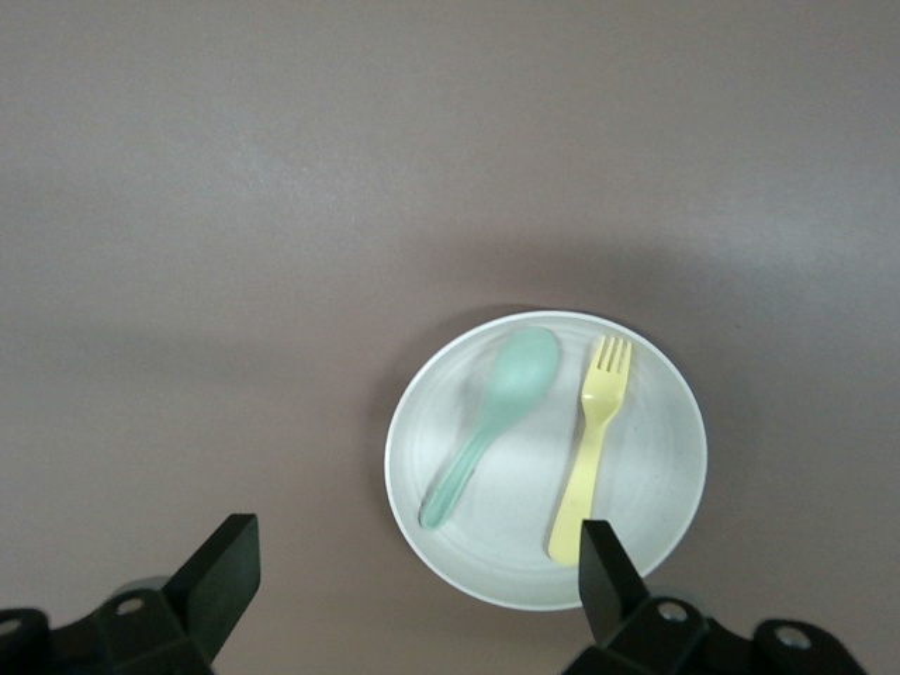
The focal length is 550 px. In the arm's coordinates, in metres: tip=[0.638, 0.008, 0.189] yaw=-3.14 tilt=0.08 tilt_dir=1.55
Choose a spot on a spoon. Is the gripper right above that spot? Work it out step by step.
Spoon: pixel (523, 371)
Where the gripper would land: (438, 392)
Offset right in the picture ≈ 0.051 m
Offset up in the picture ≈ 0.017 m
Picture right, in the arm's axes = (cos(yaw), sin(yaw)) = (cos(-3.14), sin(-3.14)) = (-1.000, -0.002)
Picture up, in the arm's axes = (-sin(yaw), cos(yaw)) = (0.002, -1.000)
Move = offset right · picture right + offset up · picture up = 0.051 · (-1.000, -0.002) + 0.017 · (0.002, -1.000) = (-0.051, -0.017) m
New position = tip + move = (0.638, 0.008) + (-0.051, -0.017) = (0.587, -0.009) m
Length of the move = √((-0.051)² + (-0.017)²) = 0.054 m
Lined up (within 0.02 m)? 0.054 ≥ 0.02, so no
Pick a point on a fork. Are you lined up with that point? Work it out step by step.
Fork: pixel (608, 371)
Where the gripper would land: (438, 392)
Offset right in the picture ≈ 0.106 m
Offset up in the picture ≈ 0.013 m
Picture right, in the arm's axes = (cos(yaw), sin(yaw)) = (cos(-3.14), sin(-3.14)) = (-1.000, -0.002)
Picture up, in the arm's axes = (-sin(yaw), cos(yaw)) = (0.002, -1.000)
Move = offset right · picture right + offset up · picture up = 0.106 · (-1.000, -0.002) + 0.013 · (0.002, -1.000) = (-0.106, -0.013) m
New position = tip + move = (0.638, 0.008) + (-0.106, -0.013) = (0.532, -0.005) m
Length of the move = √((-0.106)² + (-0.013)²) = 0.107 m
Lined up (within 0.02 m)? 0.107 ≥ 0.02, so no
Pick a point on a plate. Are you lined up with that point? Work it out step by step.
Plate: pixel (488, 551)
Where the gripper would land: (438, 392)
Offset right in the picture ≈ 0.031 m
Offset up in the picture ≈ -0.113 m
Picture right, in the arm's axes = (cos(yaw), sin(yaw)) = (cos(-3.14), sin(-3.14)) = (-1.000, -0.002)
Picture up, in the arm's axes = (-sin(yaw), cos(yaw)) = (0.002, -1.000)
Move = offset right · picture right + offset up · picture up = 0.031 · (-1.000, -0.002) + (-0.113) · (0.002, -1.000) = (-0.031, 0.113) m
New position = tip + move = (0.638, 0.008) + (-0.031, 0.113) = (0.607, 0.121) m
Length of the move = √((-0.031)² + 0.113²) = 0.117 m
Lined up (within 0.02 m)? 0.117 ≥ 0.02, so no
